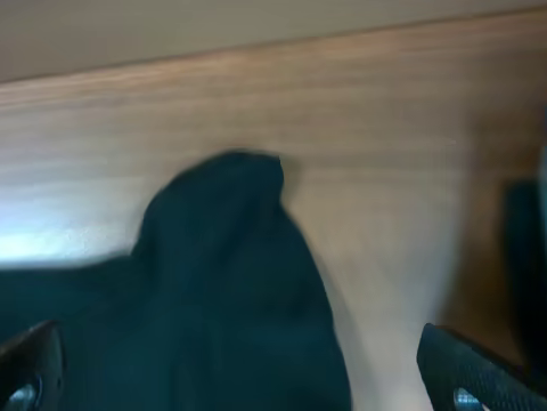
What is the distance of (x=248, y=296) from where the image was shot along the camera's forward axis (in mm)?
286

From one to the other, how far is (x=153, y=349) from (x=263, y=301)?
9.3cm

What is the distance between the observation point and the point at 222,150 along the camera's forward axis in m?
0.304

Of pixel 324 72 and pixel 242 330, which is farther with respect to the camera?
pixel 324 72

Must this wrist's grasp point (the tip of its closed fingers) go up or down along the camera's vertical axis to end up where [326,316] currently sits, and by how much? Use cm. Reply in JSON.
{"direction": "down", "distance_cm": 5.0}

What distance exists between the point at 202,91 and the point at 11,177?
0.179 meters

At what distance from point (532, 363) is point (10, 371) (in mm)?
328

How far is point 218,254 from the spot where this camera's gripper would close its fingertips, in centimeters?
20.0

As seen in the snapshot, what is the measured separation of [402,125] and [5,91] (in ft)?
1.133

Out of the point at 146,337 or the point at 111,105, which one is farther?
the point at 111,105

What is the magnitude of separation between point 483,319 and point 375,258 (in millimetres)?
91

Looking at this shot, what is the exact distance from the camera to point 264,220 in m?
0.296

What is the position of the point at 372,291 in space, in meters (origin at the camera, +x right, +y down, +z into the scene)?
(0.075, 0.066, 0.290)

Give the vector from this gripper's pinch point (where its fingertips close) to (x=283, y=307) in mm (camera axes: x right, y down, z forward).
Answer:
(14, 44, 190)

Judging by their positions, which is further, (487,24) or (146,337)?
(487,24)

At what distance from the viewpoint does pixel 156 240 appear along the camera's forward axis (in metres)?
0.291

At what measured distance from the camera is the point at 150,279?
0.288 metres

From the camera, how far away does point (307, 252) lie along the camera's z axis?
293 mm

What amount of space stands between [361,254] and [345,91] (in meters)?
0.134

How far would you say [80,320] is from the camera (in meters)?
0.284

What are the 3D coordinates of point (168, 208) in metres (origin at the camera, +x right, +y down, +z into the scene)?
(-0.085, 0.002, 0.293)

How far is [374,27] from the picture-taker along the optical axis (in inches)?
12.27

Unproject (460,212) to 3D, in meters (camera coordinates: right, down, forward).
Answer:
(0.146, 0.006, 0.298)

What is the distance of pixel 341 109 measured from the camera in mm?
309

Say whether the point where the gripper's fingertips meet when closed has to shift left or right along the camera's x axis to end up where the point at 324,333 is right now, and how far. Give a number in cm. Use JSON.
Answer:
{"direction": "right", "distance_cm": 4.5}
